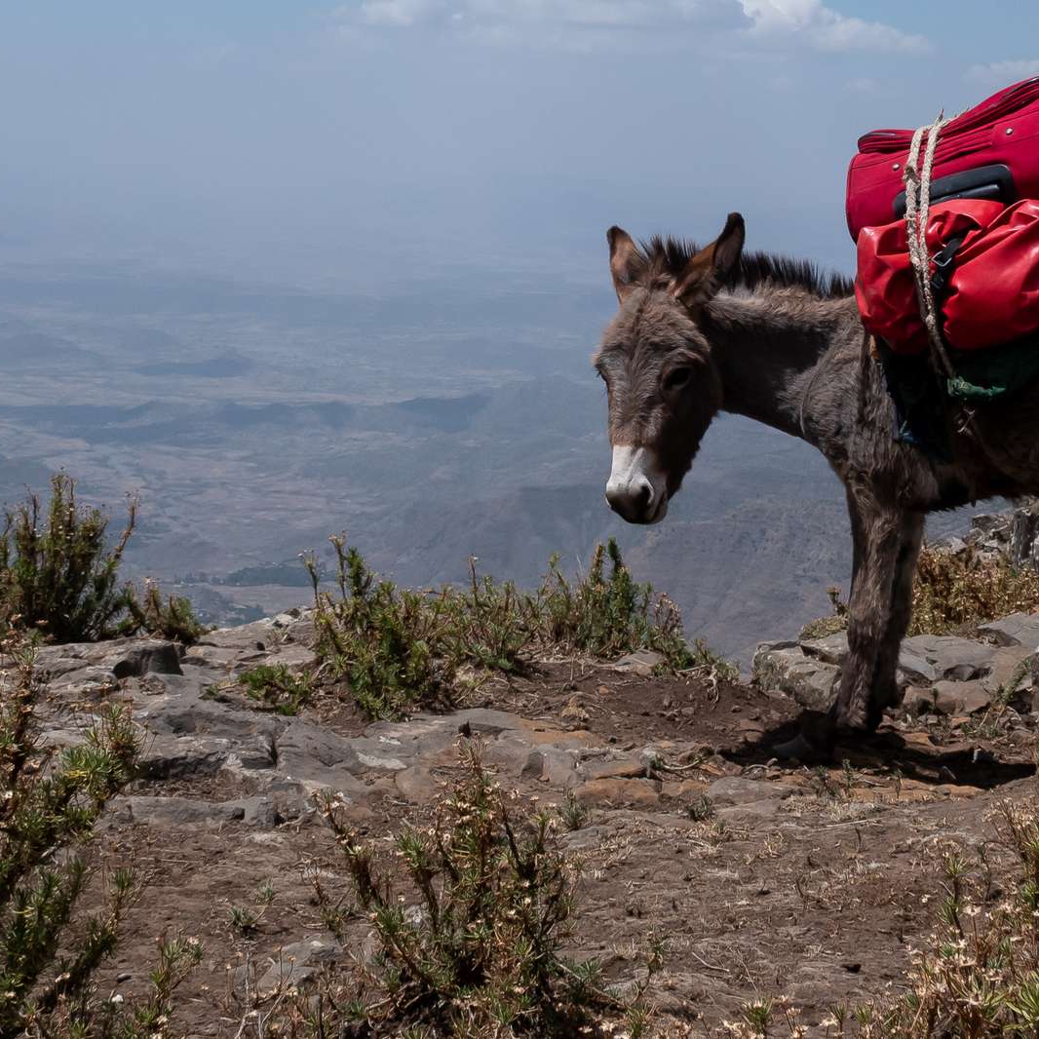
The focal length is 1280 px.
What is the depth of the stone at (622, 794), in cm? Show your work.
Opposite edges: (574, 792), (659, 794)
Real span ≈ 39.7 cm
Span in the image = √((659 - 574)² + (794 - 792)²) = 85 px
Distance from the camera = focal length × real span / span in the image = 1280 × 39.7 / 85 = 597.8 cm
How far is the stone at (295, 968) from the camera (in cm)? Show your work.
Opposite edges: (235, 988), (342, 948)
Real span ≈ 32.1 cm
Span in the image = √((342 - 235)² + (988 - 948)²) = 114 px
Distance from the camera = focal length × real span / span in the image = 1280 × 32.1 / 114 = 360.4 cm
